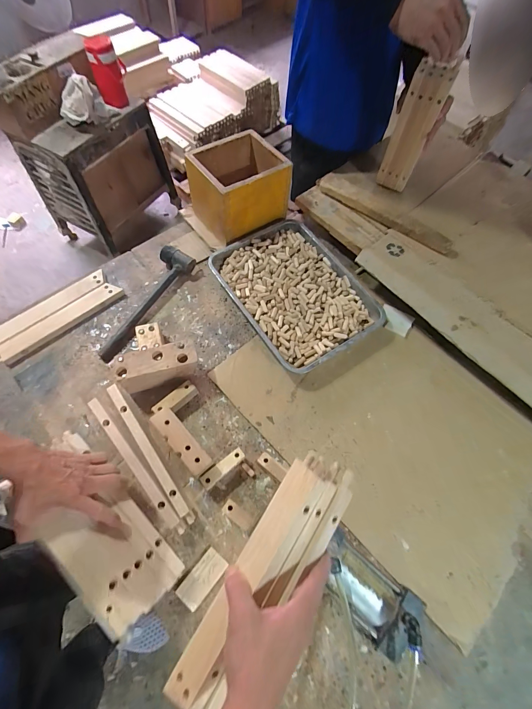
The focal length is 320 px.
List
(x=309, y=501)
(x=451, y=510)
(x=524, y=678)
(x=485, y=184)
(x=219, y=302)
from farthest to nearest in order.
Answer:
(x=524, y=678), (x=485, y=184), (x=219, y=302), (x=451, y=510), (x=309, y=501)

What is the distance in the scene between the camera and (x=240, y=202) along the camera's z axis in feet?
2.52

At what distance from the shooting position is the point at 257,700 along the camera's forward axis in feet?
0.94

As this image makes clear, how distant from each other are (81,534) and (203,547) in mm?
206

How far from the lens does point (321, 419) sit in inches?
27.08

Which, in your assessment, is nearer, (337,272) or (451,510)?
(451,510)

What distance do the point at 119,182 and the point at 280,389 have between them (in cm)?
123.4

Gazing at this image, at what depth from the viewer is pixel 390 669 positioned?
1.715ft

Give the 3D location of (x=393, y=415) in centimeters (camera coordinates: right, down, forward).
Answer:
(27.6, 13.3, 70.0)

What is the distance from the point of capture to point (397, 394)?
0.72 m

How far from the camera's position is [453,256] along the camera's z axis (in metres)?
0.79

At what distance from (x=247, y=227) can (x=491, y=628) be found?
4.847ft

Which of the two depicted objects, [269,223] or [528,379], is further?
[269,223]

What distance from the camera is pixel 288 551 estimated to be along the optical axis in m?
0.37

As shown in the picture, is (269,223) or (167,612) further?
(269,223)

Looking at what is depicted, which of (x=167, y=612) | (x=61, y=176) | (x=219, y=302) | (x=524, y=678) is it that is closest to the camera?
(x=167, y=612)

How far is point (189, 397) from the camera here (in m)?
0.70

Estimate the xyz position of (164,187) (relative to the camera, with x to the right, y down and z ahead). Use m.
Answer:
(-0.516, -0.851, 1.639)

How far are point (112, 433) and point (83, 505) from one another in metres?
0.16

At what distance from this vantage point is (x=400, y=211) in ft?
2.72

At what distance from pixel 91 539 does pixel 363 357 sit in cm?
62.6

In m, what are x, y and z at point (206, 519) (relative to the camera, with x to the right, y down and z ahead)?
(-0.112, 0.309, 0.604)

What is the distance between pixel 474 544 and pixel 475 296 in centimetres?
51.2
